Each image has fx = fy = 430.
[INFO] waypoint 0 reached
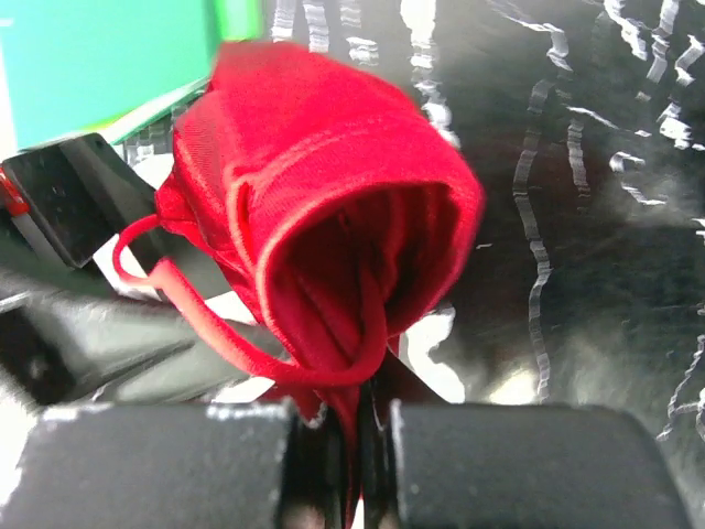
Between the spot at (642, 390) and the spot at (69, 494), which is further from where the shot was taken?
The spot at (642, 390) is farther.
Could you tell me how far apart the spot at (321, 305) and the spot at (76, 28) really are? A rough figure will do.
Roughly 41 centimeters in a straight line.
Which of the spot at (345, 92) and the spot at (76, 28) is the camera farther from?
The spot at (76, 28) is farther.
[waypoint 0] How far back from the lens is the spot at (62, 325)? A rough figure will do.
Around 15 centimeters.
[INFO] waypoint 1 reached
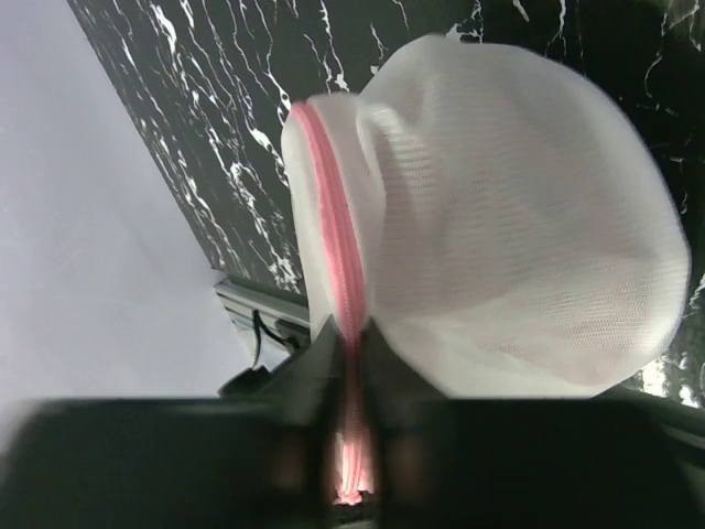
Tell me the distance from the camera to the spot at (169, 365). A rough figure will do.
The spot at (169, 365) sits about 69 centimeters away.
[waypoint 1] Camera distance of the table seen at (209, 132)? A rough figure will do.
Approximately 44 centimeters.
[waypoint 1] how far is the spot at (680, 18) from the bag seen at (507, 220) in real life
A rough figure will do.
Close to 9 centimeters.
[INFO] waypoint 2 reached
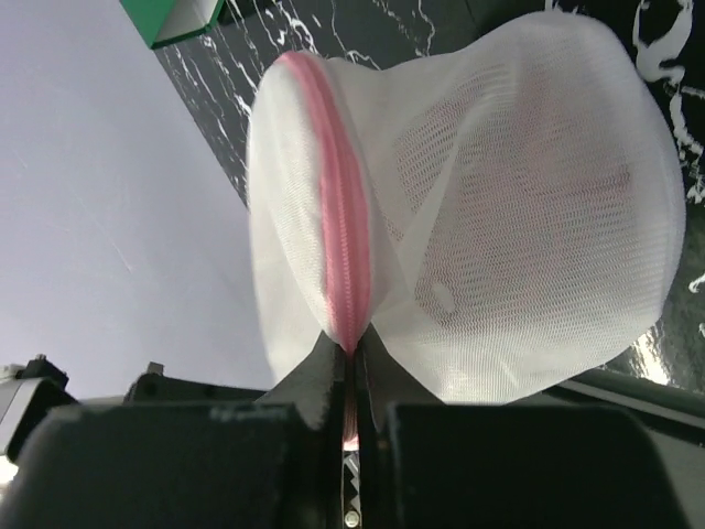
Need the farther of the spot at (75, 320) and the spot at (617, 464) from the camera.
The spot at (75, 320) sits farther back.
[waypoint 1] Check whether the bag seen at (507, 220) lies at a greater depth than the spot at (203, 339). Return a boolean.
False
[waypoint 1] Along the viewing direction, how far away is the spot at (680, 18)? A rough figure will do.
About 14 centimeters from the camera.
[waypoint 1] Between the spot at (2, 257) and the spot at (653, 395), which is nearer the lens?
The spot at (653, 395) is nearer the lens.
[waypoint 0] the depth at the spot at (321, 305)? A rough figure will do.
Roughly 9 centimeters from the viewpoint.
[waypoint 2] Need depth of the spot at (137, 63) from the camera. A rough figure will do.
Approximately 69 centimeters.
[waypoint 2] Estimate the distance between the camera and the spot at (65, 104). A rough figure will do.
65 centimeters.
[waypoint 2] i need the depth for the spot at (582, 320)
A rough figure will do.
16 centimeters from the camera.
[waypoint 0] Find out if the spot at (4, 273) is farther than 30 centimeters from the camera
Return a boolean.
False
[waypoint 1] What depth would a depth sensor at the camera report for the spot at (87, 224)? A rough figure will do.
59 centimeters or so.
